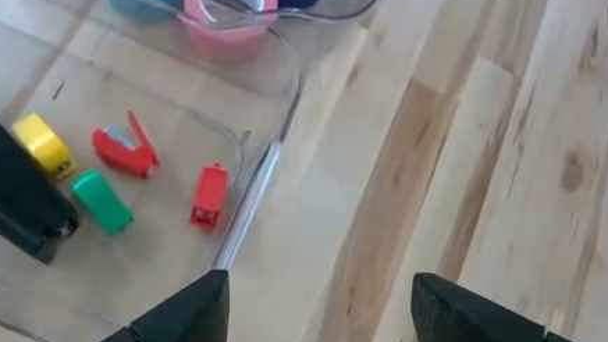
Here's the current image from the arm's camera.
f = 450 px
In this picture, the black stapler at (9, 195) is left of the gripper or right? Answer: left
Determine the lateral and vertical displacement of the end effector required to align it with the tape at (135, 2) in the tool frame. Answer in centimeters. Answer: 11.4 centimeters to the left / 9.3 centimeters up
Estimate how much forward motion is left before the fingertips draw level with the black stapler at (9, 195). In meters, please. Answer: 0.136 meters
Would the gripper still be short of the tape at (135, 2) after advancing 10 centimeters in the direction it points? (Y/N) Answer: Y
